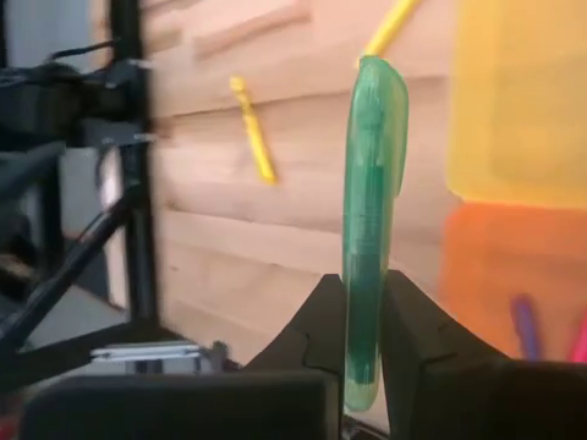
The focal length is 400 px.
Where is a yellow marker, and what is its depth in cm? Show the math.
Location: (237, 83)
Edges: (234, 76), (271, 184)
Apparent span = √((271 - 234)² + (184 - 76)²) = 114 px
Actual span ≈ 13.7 cm
Depth = focal length · actual span / apparent span = 400 · 13.7 / 114 = 48.1 cm
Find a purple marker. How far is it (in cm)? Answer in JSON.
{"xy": [522, 311], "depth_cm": 29.5}
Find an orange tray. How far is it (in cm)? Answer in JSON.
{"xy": [577, 258], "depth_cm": 26.9}
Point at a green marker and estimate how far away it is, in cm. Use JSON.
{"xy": [378, 103], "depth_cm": 8.9}
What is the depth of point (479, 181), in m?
0.306
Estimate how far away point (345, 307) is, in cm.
8.4
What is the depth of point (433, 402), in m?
0.060
